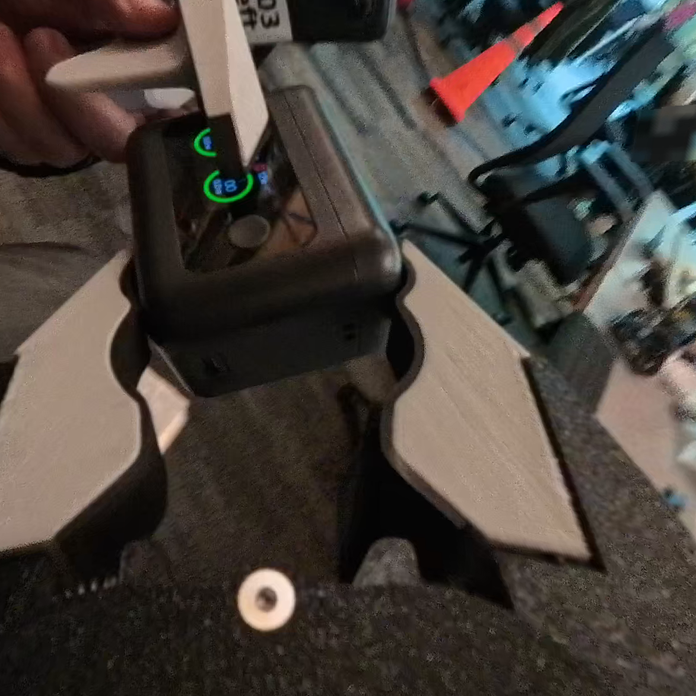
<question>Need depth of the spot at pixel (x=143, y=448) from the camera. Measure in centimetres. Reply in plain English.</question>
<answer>In camera coordinates, the spot at pixel (x=143, y=448) has a depth of 7.1 centimetres.</answer>
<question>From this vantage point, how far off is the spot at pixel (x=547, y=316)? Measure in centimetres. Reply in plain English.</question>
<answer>The estimated depth of the spot at pixel (x=547, y=316) from the camera is 267.6 centimetres.</answer>
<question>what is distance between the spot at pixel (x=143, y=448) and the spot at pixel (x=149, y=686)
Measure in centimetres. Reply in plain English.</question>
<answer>Measured in 3D, the distance from the spot at pixel (x=143, y=448) to the spot at pixel (x=149, y=686) is 3.2 centimetres.</answer>
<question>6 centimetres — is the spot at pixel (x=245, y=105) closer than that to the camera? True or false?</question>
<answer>False.</answer>
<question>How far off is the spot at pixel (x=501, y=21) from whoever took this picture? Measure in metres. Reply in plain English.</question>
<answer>The spot at pixel (x=501, y=21) is at a depth of 3.267 metres.</answer>
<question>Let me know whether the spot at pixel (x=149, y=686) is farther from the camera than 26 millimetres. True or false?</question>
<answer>True.</answer>
